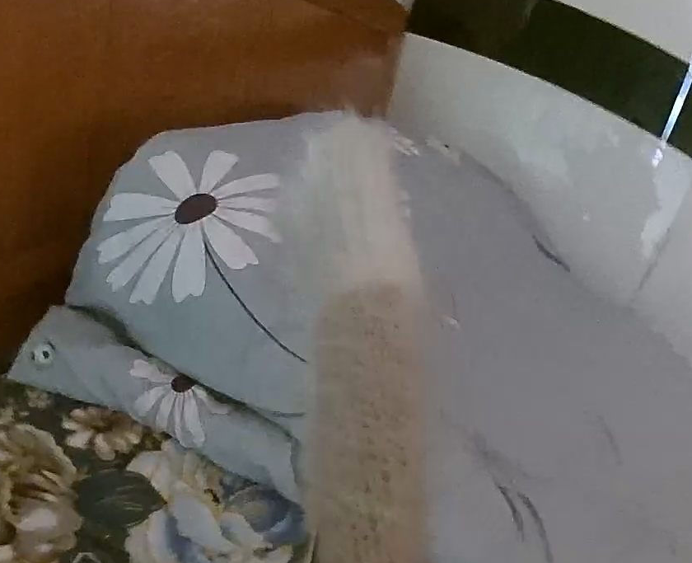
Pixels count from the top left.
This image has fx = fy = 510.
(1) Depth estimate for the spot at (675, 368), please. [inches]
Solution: 46.6
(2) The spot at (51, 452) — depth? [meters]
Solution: 0.452
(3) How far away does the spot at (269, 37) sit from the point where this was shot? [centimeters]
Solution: 83.2
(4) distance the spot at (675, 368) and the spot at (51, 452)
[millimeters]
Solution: 1424
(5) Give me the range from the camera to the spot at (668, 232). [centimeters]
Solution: 141.9
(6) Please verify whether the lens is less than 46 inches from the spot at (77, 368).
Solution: yes
